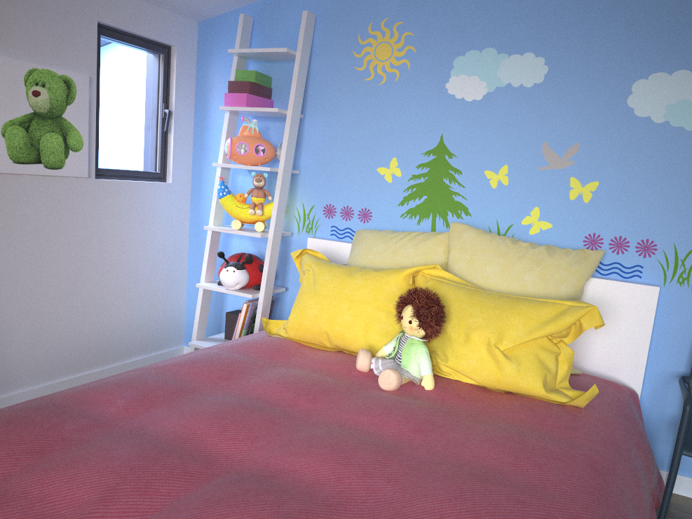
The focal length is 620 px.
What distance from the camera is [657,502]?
2104 mm

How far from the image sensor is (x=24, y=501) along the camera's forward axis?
117cm

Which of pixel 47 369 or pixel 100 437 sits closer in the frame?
pixel 100 437

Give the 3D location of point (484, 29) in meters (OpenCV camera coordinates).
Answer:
(0.58, -0.96, 2.65)

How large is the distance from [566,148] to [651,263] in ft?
1.84

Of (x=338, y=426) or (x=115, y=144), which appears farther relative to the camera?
(x=115, y=144)

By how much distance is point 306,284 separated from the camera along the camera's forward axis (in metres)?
2.42

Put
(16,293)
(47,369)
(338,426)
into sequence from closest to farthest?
(338,426) → (16,293) → (47,369)

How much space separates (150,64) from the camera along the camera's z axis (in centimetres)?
317

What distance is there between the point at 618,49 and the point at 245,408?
1936mm

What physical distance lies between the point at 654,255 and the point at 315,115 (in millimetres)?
1635

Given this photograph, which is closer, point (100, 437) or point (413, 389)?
point (100, 437)

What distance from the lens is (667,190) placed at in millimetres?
2372

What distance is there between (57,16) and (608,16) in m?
2.20

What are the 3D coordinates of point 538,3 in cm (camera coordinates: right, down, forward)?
(77, -102, 254)

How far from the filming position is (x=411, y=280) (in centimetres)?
223

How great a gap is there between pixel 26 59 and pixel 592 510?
100 inches

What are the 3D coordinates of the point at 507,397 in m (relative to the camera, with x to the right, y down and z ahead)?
(0.51, 0.44, 1.96)

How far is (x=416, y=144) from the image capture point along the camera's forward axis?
2825 millimetres

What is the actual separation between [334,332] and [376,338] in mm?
164

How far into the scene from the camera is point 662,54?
2.35 metres

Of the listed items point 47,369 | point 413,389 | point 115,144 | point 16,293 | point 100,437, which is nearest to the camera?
point 100,437

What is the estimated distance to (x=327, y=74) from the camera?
3.01 m
